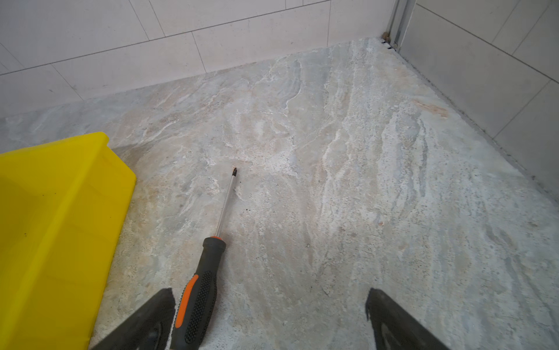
Tell me if the fingertips are on the left or right side of the shaft near [233, 176] as seen in the image.
right
If the gripper wants to line up with the screwdriver near [201, 289], which way should it move laterally?
left
Tell me if the screwdriver near [201, 289] is up or down from the shaft near [233, 176] in this photo.
down
Suppose the gripper extends 2.6 centimetres forward. Do the fingertips end up beyond the point level with the screwdriver near [201, 289]?
No.
In the direction the gripper is pointing, would moving 34 centimetres take the fingertips beyond the shaft near [233, 176]?
Yes.
